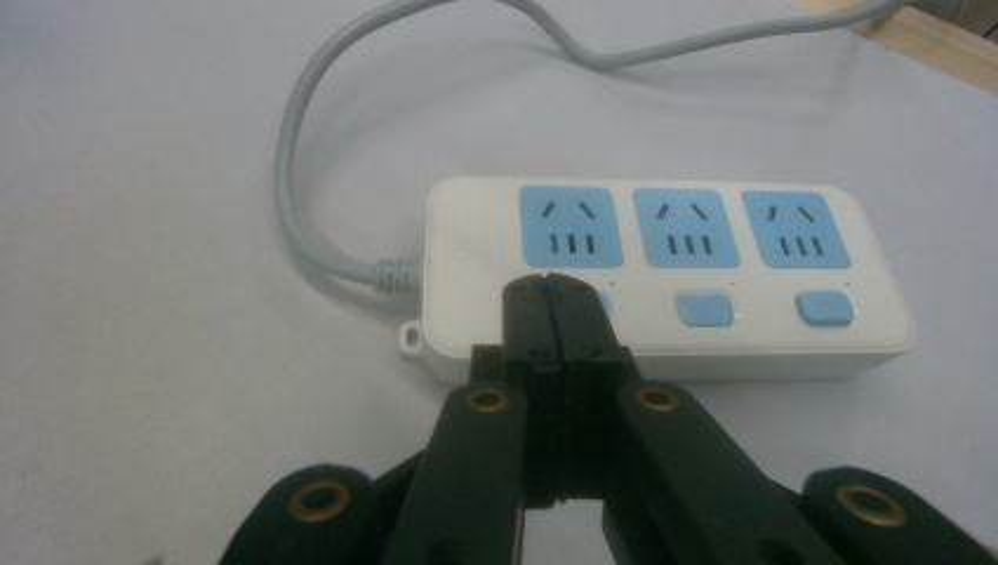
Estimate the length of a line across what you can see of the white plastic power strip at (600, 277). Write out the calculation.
Real size ≈ 16.4 cm
Edges: (422, 273), (895, 284)
Size in pixels = √((895 − 422)² + (284 − 273)²) = 473 px
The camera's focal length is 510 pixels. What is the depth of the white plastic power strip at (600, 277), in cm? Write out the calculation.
Distance = focal length × real size ÷ size in pixels = 510 × 16.4 ÷ 473 = 17.7 cm
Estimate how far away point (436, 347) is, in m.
0.155
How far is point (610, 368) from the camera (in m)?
0.078
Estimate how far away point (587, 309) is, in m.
0.094
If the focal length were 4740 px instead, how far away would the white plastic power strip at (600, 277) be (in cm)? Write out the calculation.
Distance = focal length × real size ÷ size in pixels = 4740 × 16.4 ÷ 473 = 164.3 cm
